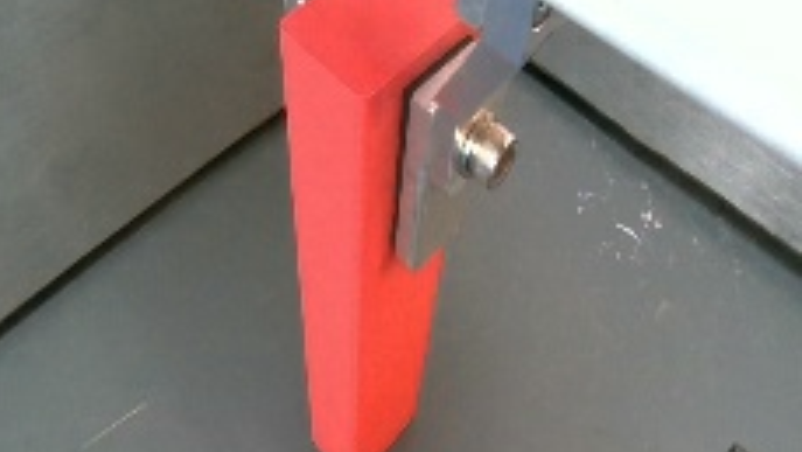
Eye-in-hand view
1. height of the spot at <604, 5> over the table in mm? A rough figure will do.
178 mm.
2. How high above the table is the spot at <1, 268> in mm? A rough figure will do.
19 mm.
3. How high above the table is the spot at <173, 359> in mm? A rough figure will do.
0 mm.
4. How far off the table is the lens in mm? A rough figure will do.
216 mm.
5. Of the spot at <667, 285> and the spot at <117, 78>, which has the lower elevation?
The spot at <667, 285>.
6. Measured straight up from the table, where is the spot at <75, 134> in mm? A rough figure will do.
38 mm.
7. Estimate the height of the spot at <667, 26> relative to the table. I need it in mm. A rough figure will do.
179 mm.
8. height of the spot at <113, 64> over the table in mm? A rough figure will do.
49 mm.
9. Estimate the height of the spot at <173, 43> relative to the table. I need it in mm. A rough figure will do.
44 mm.
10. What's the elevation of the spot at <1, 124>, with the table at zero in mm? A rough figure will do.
51 mm.
